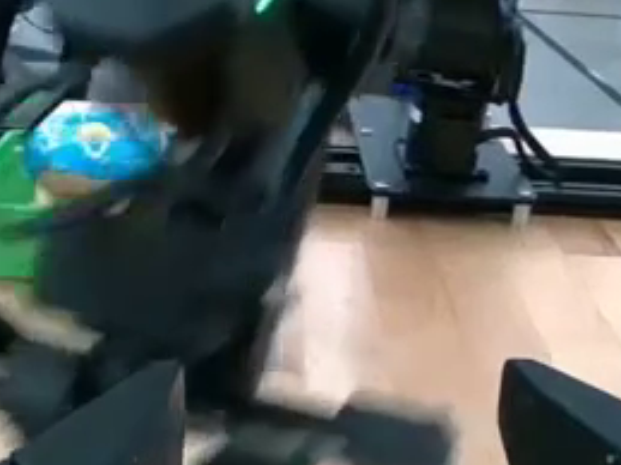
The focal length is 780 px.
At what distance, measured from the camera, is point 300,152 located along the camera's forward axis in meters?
0.203

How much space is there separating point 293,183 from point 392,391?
0.733ft

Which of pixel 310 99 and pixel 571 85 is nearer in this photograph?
pixel 310 99

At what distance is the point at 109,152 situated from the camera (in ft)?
1.372

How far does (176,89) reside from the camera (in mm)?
181

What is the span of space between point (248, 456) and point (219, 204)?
82mm

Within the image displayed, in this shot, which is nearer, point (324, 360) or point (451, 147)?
point (324, 360)

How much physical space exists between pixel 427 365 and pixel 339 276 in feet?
0.309

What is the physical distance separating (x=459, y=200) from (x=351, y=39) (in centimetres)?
36.8

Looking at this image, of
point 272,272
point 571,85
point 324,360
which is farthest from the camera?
point 571,85

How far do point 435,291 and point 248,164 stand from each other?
308 mm

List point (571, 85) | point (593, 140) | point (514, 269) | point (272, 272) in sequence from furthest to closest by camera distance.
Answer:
point (571, 85) → point (593, 140) → point (514, 269) → point (272, 272)

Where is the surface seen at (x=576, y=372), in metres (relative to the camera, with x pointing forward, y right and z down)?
(0.427, 0.144, 0.076)

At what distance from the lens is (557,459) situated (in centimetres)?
8.9

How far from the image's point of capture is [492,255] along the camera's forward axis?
20.91 inches

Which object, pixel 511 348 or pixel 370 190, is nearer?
pixel 511 348

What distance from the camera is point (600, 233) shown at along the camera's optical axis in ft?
1.880

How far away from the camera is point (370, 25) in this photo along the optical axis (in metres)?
0.210

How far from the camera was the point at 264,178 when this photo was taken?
0.199 m

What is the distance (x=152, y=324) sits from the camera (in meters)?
0.204

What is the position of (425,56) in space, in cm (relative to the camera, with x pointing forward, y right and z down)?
(53.8, 7.8, -12.0)

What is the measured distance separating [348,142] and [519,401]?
54.9cm

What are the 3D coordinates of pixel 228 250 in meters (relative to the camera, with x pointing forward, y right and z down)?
(0.200, -0.021, 0.005)
